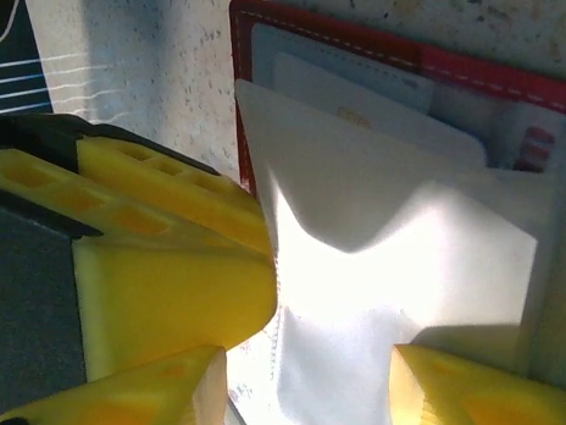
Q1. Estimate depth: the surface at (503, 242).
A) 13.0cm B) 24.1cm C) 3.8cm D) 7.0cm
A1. D) 7.0cm

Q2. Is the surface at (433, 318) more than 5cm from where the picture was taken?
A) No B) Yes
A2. B) Yes

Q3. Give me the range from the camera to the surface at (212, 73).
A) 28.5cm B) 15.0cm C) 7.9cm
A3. B) 15.0cm

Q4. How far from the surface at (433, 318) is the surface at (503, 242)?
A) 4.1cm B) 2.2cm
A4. B) 2.2cm

